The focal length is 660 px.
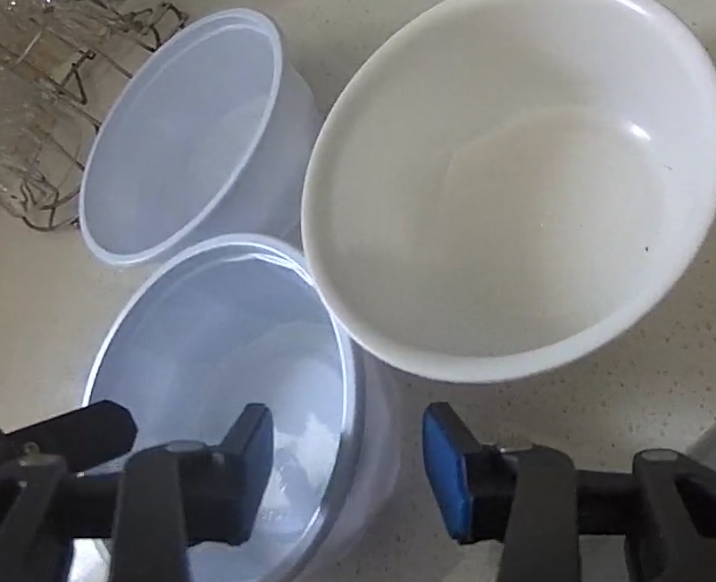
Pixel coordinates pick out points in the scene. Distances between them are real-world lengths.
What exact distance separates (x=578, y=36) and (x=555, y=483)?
138 millimetres

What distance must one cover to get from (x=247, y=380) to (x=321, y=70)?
147 millimetres

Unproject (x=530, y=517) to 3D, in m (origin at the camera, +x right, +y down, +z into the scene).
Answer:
(0.021, 0.028, 0.077)

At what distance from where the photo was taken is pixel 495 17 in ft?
0.606

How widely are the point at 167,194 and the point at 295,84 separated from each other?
98 mm

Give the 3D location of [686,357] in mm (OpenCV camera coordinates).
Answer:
(89, 19, 163)

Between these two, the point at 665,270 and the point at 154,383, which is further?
the point at 154,383

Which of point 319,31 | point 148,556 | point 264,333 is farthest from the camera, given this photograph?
point 319,31

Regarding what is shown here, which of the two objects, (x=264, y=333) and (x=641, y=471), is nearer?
(x=641, y=471)

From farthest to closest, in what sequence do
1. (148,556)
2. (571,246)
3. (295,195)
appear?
(295,195) → (571,246) → (148,556)

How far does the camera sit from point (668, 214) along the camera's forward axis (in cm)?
16.9

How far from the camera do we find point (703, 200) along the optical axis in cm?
12.8

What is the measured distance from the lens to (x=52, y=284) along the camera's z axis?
360mm

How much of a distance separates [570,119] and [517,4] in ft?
0.133

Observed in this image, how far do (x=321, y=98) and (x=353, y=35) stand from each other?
0.115ft

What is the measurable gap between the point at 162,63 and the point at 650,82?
21.7 centimetres

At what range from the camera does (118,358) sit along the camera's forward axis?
222mm

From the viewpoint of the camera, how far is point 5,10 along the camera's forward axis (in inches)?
12.55

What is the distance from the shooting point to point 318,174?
0.196 m

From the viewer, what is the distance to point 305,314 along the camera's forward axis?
0.206 metres

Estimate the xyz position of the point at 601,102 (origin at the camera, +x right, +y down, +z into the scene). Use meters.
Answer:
(0.075, -0.057, 0.187)

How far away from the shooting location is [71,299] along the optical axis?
13.43 inches

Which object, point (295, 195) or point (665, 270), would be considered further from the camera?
point (295, 195)
